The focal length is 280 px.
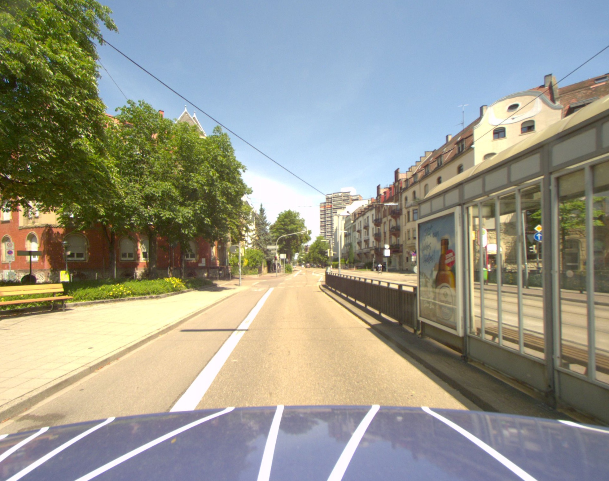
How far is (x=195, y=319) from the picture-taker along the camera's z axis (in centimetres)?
879

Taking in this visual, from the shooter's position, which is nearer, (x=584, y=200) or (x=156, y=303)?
(x=584, y=200)

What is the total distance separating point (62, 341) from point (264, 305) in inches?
282

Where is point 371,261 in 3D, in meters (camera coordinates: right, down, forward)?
(16.33, 5.60, 71.76)

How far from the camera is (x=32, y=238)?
78.6ft

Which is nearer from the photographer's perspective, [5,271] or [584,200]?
[584,200]

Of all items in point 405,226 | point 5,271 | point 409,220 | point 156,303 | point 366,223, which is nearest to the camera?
point 156,303

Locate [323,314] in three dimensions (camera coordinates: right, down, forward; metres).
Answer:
(0.59, 2.49, 9.35)

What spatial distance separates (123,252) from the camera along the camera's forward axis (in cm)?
2785

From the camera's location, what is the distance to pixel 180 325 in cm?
755

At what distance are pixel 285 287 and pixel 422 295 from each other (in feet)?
54.1

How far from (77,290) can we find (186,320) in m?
5.67

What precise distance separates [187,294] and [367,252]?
218ft

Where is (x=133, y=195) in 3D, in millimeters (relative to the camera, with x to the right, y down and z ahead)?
(-8532, -2192, 13509)

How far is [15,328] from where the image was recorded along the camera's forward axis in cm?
629

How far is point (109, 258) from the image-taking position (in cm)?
2669

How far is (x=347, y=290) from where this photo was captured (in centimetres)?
1182

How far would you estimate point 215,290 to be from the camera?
18.7m

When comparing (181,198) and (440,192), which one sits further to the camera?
(181,198)

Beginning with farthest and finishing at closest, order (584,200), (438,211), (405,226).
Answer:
1. (405,226)
2. (438,211)
3. (584,200)

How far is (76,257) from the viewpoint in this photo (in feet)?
80.8

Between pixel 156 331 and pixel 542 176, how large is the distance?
25.4ft

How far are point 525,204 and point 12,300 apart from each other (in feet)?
37.0
